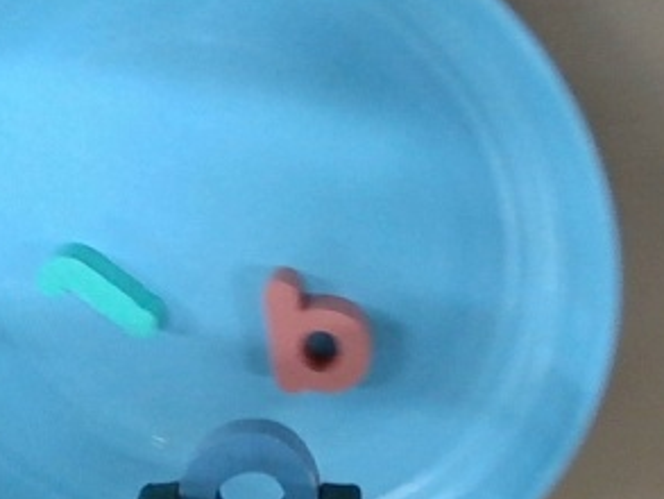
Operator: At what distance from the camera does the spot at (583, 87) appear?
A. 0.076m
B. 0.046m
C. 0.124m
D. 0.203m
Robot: D.
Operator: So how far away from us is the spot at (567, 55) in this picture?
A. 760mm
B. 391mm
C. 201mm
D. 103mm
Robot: C.
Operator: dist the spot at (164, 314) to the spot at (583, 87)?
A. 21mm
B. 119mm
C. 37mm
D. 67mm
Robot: B.
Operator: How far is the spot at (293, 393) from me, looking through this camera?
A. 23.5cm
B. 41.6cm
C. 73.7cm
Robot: A.
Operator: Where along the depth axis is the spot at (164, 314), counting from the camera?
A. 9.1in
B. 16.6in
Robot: A.
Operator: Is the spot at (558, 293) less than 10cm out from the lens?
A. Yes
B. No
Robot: B.
